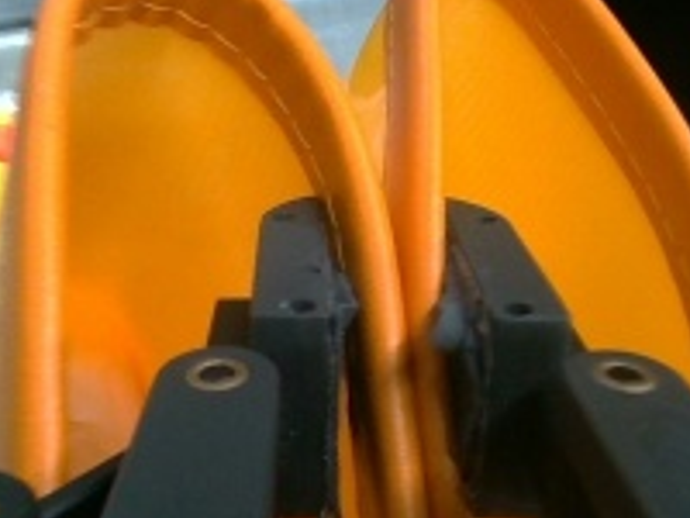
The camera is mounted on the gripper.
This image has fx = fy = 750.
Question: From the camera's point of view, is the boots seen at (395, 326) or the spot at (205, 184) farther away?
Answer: the spot at (205, 184)

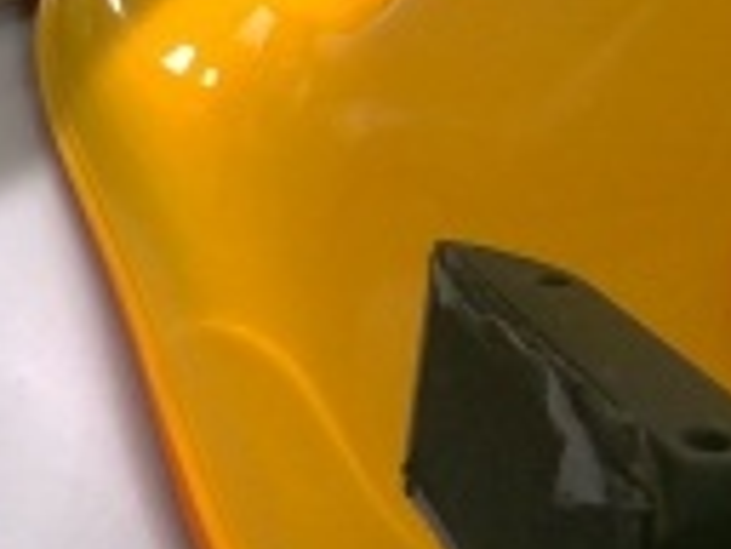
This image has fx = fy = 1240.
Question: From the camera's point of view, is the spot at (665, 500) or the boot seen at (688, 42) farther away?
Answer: the boot seen at (688, 42)

